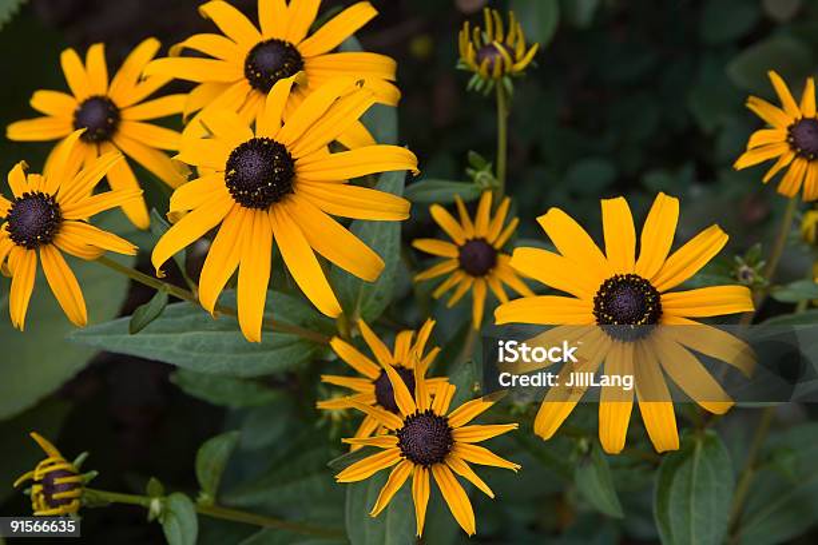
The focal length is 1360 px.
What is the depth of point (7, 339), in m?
0.466
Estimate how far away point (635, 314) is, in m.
0.311
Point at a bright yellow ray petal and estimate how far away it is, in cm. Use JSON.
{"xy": [302, 262], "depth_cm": 31.5}
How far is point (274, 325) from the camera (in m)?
0.348
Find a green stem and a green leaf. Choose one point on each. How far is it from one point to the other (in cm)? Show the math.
Green stem: pixel (214, 513), depth ≈ 35.3 cm
Green leaf: pixel (214, 339), depth ≈ 35.8 cm
Gap in the image plane ≈ 4.5 cm
Depth gap = 35.8 - 35.3 = 0.5 cm
Total distance = √(gap in the image plane² + depth gap²) = √(4.5² + 0.5²) = 4.5 cm
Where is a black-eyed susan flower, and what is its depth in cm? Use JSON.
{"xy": [281, 198], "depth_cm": 32.3}
